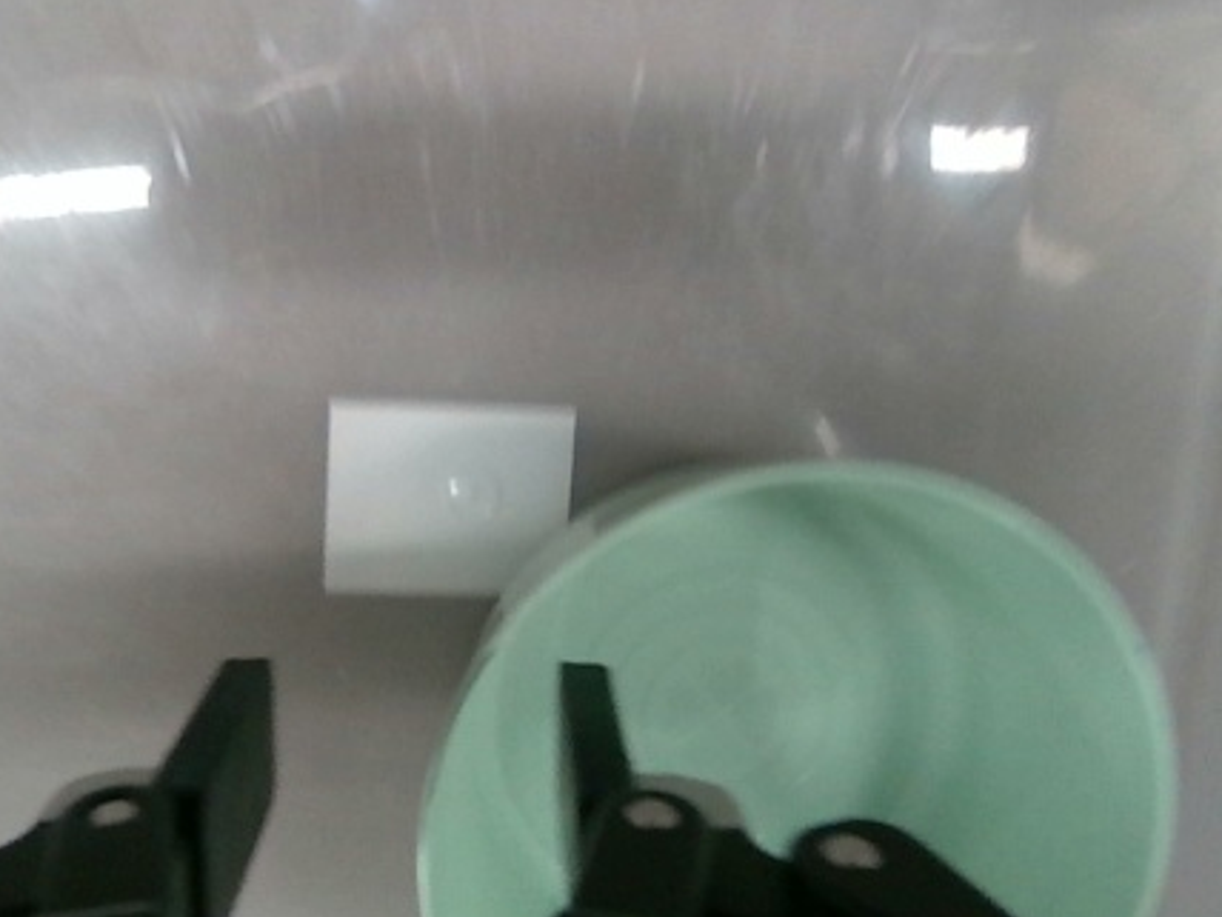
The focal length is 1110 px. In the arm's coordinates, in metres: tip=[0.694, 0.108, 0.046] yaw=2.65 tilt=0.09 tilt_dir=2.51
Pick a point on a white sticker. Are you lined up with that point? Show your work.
White sticker: at (446, 498)
Going straight down, the gripper lands at: (403, 646)
Gap right in the image ≈ 0.009 m
Gap up in the image ≈ 0.028 m
Image right, in the arm's axes = (cos(yaw), sin(yaw)) = (cos(2.65), sin(2.65)) = (-0.882, 0.472)
Image up, in the arm's axes = (-sin(yaw), cos(yaw)) = (-0.472, -0.882)
Move = gap right × image right + gap up × image up = 0.009 × (-0.882, 0.472) + 0.028 × (-0.472, -0.882) = (-0.021, -0.020) m
Target = tip + move = (0.694, 0.108) + (-0.021, -0.020) = (0.673, 0.088) m
Distance to move = √((-0.021)² + (-0.020)²) = 0.029 m
Lined up (within 0.02 m)? 0.029 ≥ 0.02, so no
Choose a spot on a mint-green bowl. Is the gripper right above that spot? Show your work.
Mint-green bowl: at (840, 709)
Going straight down, the gripper lands at: (403, 646)
Gap right in the image ≈ 0.088 m
Gap up in the image ≈ -0.019 m
Image right, in the arm's axes = (cos(yaw), sin(yaw)) = (cos(2.65), sin(2.65)) = (-0.882, 0.472)
Image up, in the arm's axes = (-sin(yaw), cos(yaw)) = (-0.472, -0.882)
Move = gap right × image right + gap up × image up = 0.088 × (-0.882, 0.472) + (-0.019) × (-0.472, -0.882) = (-0.069, 0.058) m
Target = tip + move = (0.694, 0.108) + (-0.069, 0.058) = (0.625, 0.166) m
Distance to move = √((-0.069)² + 0.058²) = 0.090 m
Lined up (within 0.02 m)? 0.090 ≥ 0.02, so no
